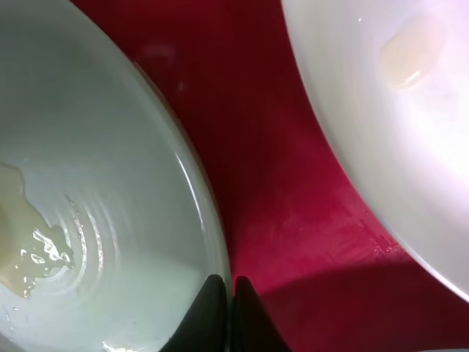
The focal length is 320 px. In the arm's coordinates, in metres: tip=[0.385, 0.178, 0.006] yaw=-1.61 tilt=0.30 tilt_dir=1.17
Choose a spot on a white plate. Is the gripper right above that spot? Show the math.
White plate: at (435, 143)
Where the gripper would land: (236, 268)
Gap right in the picture ≈ 0.047 m
Gap up in the picture ≈ 0.048 m
Picture right, in the arm's axes = (cos(yaw), sin(yaw)) = (cos(-1.61), sin(-1.61)) = (-0.039, -0.999)
Picture up, in the arm's axes = (-sin(yaw), cos(yaw)) = (0.999, -0.039)
Move = gap right · picture right + gap up · picture up = 0.047 · (-0.039, -0.999) + 0.048 · (0.999, -0.039) = (0.046, -0.049) m
New position = tip + move = (0.385, 0.178) + (0.046, -0.049) = (0.431, 0.129) m
Distance to move = √(0.046² + (-0.049)²) = 0.067 m
Lined up (within 0.02 m)? 0.067 ≥ 0.02, so no
